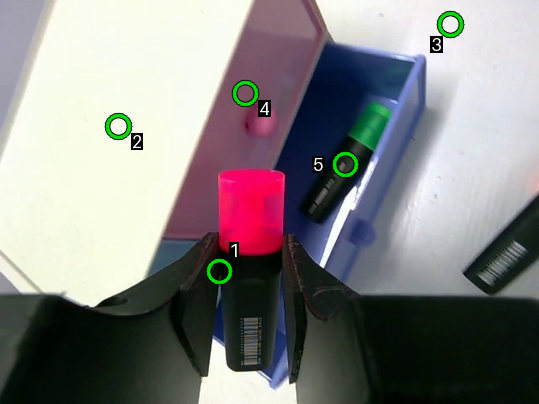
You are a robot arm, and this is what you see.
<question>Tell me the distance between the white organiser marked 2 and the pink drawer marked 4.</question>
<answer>73 millimeters</answer>
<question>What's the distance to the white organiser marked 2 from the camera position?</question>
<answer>182 millimeters</answer>
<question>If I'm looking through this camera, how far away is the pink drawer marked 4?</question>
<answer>173 millimeters</answer>
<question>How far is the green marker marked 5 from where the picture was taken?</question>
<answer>262 millimeters</answer>
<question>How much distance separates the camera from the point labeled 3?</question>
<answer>257 millimeters</answer>
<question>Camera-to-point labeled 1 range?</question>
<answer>137 millimeters</answer>
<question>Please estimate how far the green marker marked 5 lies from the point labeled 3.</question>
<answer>137 millimeters</answer>
